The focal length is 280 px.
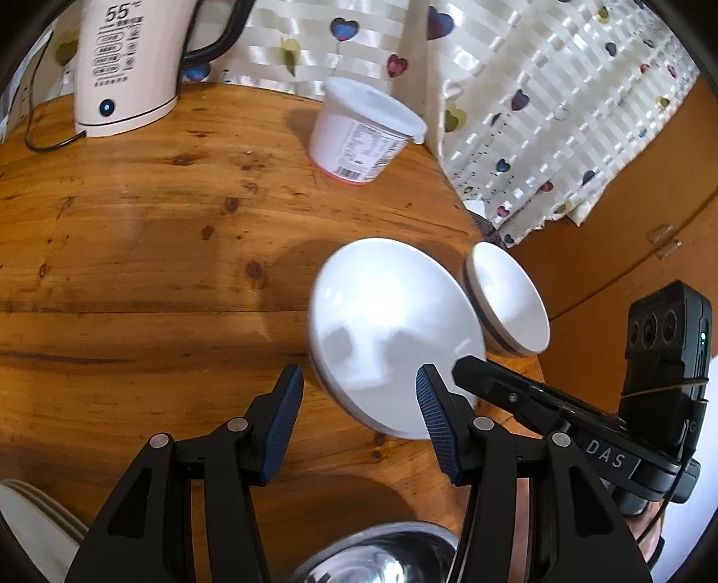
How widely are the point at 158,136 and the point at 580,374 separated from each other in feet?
3.796

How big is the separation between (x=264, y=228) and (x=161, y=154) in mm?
140

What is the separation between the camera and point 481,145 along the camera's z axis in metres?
0.600

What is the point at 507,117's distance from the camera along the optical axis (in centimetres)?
51.0

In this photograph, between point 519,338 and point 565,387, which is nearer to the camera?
point 519,338

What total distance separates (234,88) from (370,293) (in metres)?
0.393

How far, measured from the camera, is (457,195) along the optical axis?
410 millimetres

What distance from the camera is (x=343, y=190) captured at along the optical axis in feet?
0.889

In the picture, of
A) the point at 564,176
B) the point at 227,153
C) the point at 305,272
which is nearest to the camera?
the point at 305,272

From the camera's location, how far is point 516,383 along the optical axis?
4.82 inches

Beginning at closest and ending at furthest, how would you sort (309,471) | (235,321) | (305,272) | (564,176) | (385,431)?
(385,431)
(309,471)
(235,321)
(305,272)
(564,176)

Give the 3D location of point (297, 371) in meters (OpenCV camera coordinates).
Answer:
(-0.025, 0.030, 0.111)

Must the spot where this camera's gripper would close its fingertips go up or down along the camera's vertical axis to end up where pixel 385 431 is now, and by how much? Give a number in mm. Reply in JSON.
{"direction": "down", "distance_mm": 23}

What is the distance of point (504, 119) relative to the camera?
51.5 centimetres

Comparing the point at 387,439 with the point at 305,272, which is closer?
the point at 387,439

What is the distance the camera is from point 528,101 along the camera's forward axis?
1.506 ft

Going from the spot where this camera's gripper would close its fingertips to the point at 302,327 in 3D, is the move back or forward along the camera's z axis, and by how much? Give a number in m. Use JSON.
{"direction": "forward", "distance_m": 0.049}

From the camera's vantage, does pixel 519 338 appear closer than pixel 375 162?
Yes

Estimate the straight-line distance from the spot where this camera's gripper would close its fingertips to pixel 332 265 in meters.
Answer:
0.053

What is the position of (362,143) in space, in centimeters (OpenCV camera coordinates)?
(0.6, -14.9, 23.1)

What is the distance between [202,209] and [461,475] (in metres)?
0.227

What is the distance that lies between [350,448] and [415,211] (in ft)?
0.882

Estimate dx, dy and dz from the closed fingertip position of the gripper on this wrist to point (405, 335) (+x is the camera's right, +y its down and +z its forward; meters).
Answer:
(0.031, -0.013, 0.040)

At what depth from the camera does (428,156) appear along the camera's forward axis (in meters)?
0.446

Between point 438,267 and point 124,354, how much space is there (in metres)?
0.203

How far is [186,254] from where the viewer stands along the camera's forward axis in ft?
0.529

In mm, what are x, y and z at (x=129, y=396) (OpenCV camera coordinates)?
(-126, 53, 106)
